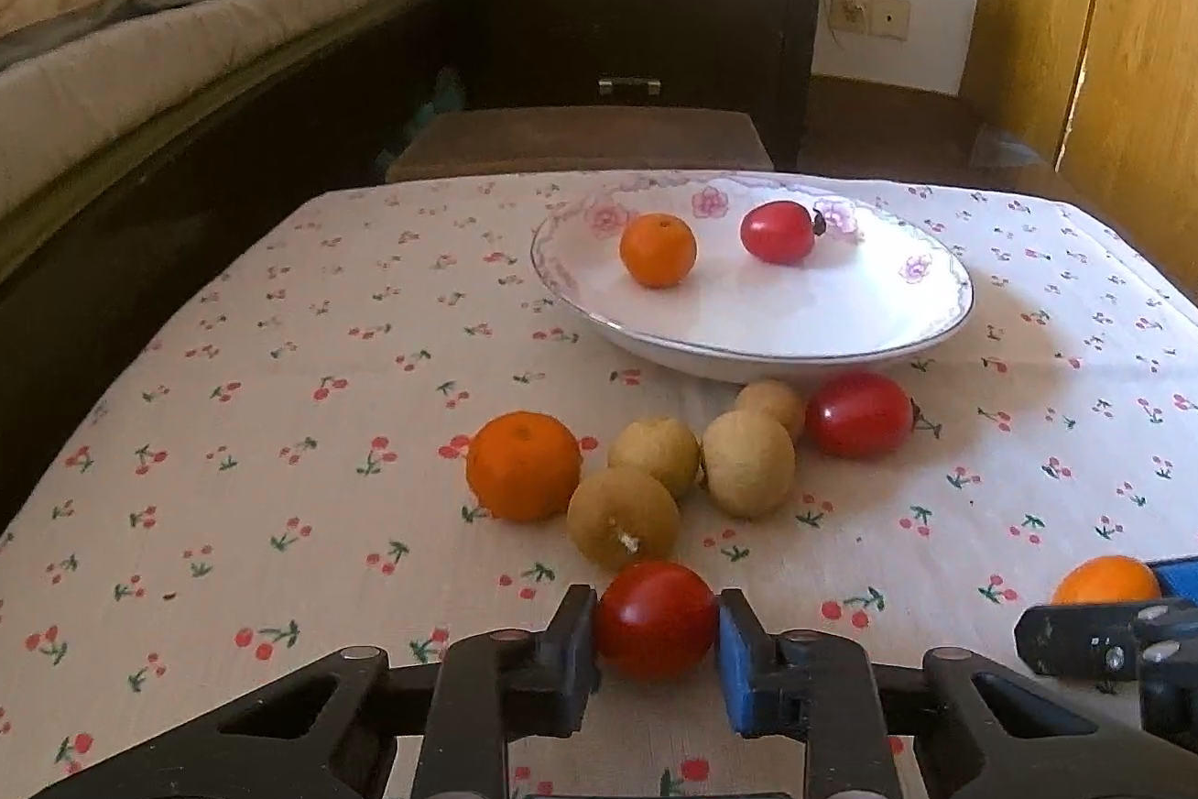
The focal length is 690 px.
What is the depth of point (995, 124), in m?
1.16
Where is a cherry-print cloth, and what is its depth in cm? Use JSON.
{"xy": [262, 500], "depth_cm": 19.3}
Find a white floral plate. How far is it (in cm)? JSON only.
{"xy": [878, 290], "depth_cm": 30.3}
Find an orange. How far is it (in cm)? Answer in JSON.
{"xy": [522, 467], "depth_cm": 18.8}
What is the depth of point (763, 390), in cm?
21.4
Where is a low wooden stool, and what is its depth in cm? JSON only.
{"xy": [537, 136], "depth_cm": 48.2}
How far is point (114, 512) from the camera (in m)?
0.18
